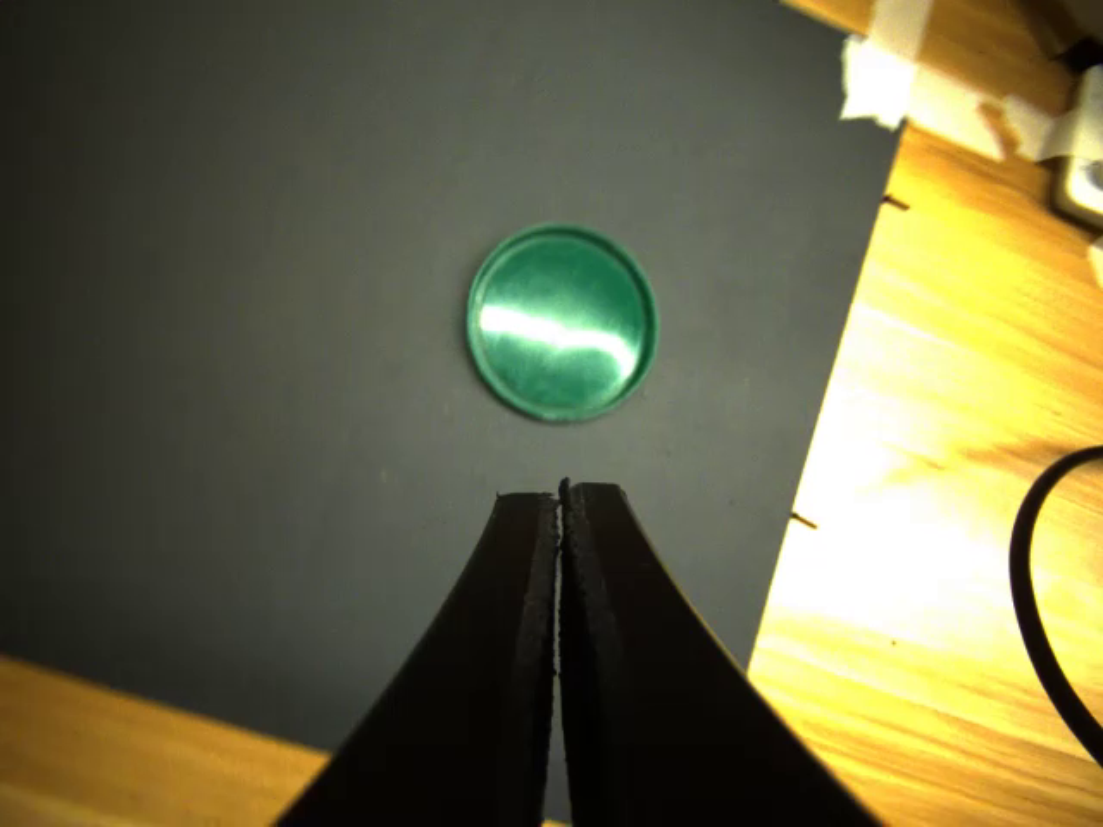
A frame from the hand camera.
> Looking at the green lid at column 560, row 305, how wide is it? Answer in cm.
7.2
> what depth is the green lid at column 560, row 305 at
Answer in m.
0.392
